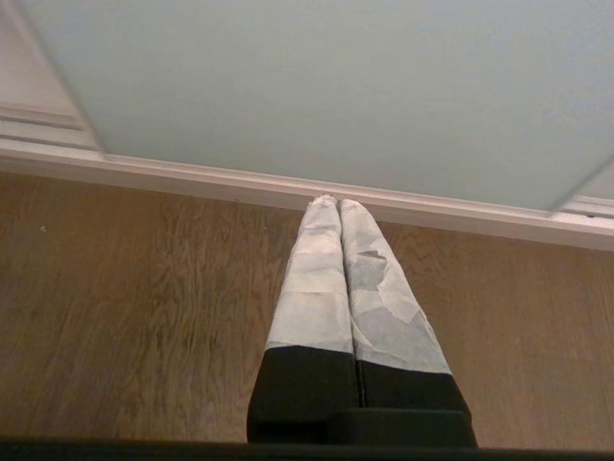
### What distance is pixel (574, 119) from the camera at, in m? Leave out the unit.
0.531

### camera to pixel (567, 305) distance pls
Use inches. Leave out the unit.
29.2

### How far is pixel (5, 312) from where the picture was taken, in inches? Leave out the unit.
25.9

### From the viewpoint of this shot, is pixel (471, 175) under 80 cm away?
yep

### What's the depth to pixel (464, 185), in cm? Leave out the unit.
67.6

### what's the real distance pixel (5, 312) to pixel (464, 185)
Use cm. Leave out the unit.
77.8

